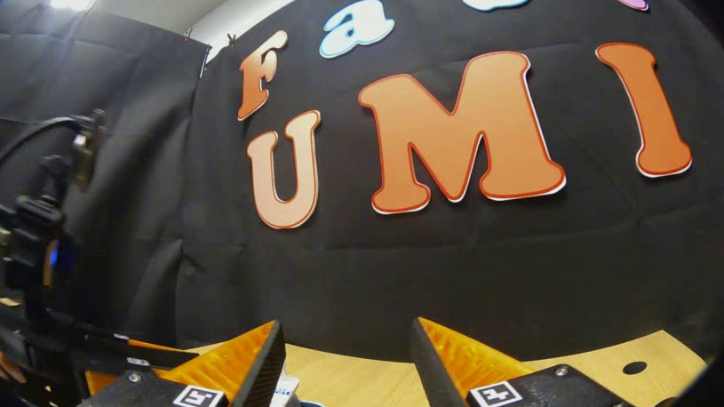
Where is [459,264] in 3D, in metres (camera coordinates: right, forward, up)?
(0.167, 0.455, -0.117)

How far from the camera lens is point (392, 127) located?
1.708 feet

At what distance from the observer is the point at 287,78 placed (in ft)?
2.33

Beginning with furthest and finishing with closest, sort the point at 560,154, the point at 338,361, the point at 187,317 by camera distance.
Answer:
the point at 187,317, the point at 338,361, the point at 560,154

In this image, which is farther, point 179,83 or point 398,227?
point 179,83

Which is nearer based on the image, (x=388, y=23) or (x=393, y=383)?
(x=393, y=383)

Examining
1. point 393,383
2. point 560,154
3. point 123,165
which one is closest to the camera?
point 560,154

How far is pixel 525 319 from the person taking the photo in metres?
0.39

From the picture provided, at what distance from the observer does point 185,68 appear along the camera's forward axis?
0.89 meters

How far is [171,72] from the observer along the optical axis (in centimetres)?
83.3

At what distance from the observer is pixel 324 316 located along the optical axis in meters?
0.60

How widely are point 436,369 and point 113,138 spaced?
1.05 meters

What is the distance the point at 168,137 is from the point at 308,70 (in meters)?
0.60

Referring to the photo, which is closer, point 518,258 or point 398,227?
point 518,258

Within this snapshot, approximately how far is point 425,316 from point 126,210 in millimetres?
921

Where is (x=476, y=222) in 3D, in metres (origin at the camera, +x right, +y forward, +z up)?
(0.189, 0.442, -0.036)

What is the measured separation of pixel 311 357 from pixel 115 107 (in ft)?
3.45

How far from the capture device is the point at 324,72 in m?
0.63

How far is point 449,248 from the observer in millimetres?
466

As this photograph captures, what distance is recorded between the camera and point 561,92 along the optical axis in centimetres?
35.4

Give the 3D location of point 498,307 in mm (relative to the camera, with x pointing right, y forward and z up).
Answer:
(234, 413, -199)

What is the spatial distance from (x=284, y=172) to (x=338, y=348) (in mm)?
498

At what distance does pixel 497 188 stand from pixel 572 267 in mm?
196
